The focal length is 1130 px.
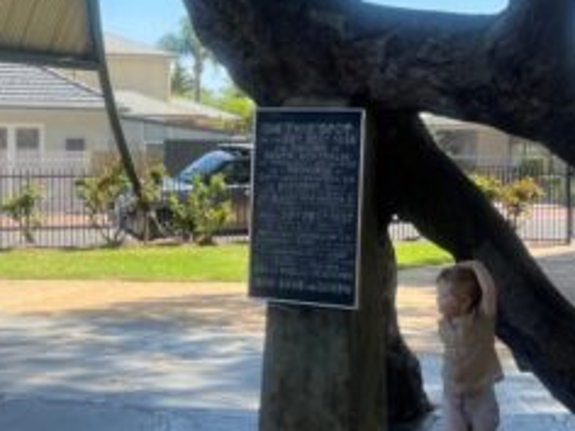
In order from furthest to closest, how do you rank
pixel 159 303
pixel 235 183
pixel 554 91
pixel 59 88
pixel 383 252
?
pixel 59 88, pixel 235 183, pixel 159 303, pixel 383 252, pixel 554 91

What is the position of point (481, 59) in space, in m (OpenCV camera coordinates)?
(0.87, -0.70, 5.07)

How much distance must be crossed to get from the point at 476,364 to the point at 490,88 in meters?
1.24

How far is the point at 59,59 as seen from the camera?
46.4 ft

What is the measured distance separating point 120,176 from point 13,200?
2.07 m

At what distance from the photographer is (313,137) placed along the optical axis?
564 cm

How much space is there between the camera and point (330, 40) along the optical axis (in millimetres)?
5529

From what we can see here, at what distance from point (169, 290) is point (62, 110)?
80.2ft

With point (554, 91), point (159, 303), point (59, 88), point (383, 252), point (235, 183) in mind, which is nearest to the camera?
point (554, 91)

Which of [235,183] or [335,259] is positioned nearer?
[335,259]

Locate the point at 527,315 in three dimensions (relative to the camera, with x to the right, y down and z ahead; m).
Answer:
(1.16, 0.48, 5.53)

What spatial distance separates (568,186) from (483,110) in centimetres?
1672

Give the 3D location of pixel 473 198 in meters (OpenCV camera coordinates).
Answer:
(0.97, -0.09, 5.92)

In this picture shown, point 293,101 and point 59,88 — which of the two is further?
point 59,88

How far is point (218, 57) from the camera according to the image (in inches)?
238

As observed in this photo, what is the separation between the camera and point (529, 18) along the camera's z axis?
490 centimetres

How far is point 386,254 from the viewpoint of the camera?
6069 mm

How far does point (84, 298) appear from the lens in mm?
13116

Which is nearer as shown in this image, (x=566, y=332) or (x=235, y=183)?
(x=566, y=332)

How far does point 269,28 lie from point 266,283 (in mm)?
1288

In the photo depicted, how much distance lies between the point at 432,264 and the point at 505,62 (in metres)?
12.7

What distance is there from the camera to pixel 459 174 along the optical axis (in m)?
6.00

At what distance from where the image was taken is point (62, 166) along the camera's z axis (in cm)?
3247
